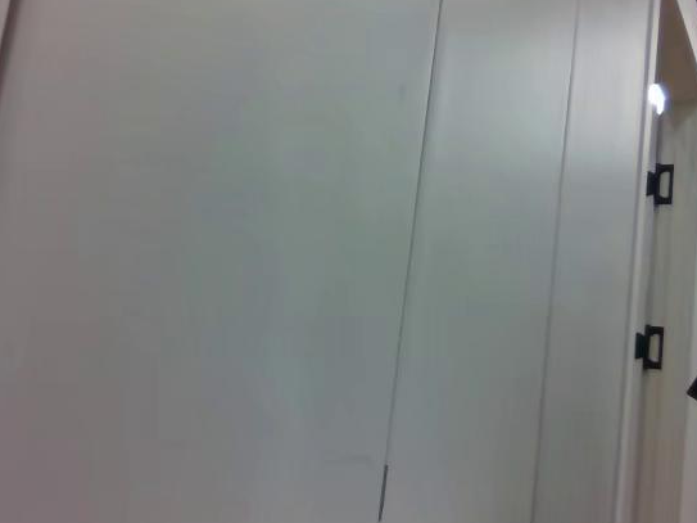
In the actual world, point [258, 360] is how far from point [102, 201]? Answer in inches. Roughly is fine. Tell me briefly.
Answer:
About 5 inches.
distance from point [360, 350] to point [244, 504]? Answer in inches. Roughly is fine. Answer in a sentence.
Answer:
It's about 5 inches.
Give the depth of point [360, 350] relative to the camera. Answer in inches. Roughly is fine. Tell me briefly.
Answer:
20 inches.
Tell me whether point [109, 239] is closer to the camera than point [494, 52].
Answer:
yes
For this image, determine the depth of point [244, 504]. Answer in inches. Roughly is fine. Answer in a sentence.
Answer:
I'd say 17 inches.
